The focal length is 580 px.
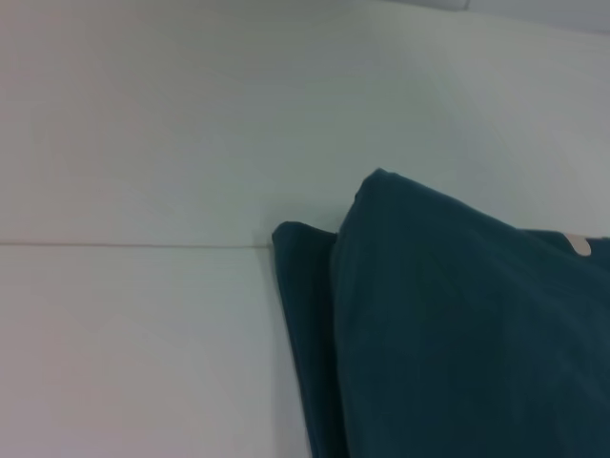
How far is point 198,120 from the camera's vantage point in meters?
0.445

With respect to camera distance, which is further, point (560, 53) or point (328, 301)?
point (560, 53)

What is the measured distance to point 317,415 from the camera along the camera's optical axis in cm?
25.2

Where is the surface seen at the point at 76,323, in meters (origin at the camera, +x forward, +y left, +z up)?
(0.268, 0.102, -0.042)

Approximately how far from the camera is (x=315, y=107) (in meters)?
0.505

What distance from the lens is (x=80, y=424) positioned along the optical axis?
22.9cm

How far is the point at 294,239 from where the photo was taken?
0.344 m

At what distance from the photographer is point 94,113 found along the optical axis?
0.422 m

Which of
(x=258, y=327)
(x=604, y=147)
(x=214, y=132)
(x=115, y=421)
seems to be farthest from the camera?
(x=604, y=147)

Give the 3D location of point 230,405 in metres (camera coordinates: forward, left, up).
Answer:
(0.249, 0.029, -0.073)

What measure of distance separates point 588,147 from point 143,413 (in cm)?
49.2

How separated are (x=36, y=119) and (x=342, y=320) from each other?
0.257 meters

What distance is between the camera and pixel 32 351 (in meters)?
0.252

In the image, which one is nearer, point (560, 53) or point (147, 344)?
point (147, 344)

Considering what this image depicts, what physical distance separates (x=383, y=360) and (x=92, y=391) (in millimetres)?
129

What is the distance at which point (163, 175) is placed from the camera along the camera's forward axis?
0.377m

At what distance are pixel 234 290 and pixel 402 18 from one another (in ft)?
1.990

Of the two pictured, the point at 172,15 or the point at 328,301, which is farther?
the point at 172,15

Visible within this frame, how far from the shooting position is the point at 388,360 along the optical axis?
27.5cm

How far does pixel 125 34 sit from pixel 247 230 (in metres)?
0.301

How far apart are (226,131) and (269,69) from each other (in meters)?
0.141

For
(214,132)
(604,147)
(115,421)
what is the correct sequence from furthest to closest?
(604,147)
(214,132)
(115,421)

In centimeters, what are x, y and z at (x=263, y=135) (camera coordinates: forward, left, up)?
(44.5, 2.7, 7.5)
